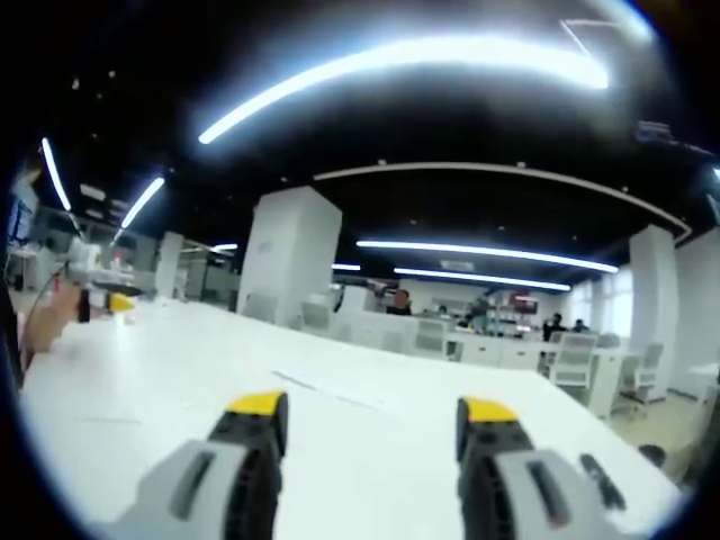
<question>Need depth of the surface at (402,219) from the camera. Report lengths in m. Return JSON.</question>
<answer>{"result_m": 4.01}</answer>
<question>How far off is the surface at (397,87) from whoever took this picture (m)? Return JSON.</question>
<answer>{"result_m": 1.50}</answer>
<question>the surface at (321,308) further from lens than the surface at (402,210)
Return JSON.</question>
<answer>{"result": false}</answer>
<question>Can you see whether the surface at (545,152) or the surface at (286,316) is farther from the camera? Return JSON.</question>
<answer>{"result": "surface at (286,316)"}</answer>
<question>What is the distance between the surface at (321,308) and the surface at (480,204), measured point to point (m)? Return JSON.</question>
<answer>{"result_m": 2.69}</answer>
